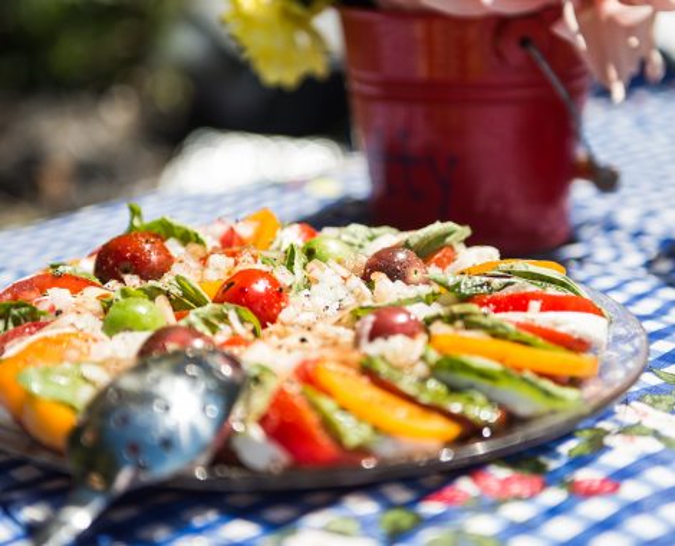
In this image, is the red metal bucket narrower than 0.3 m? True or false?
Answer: true
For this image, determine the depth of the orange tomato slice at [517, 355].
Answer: about 0.666 m
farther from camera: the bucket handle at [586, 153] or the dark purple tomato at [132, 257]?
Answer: the bucket handle
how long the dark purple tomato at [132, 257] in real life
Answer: about 0.035 m
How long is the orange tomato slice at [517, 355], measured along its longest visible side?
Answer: about 0.066 m
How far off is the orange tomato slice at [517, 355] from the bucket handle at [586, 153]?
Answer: about 0.337 m
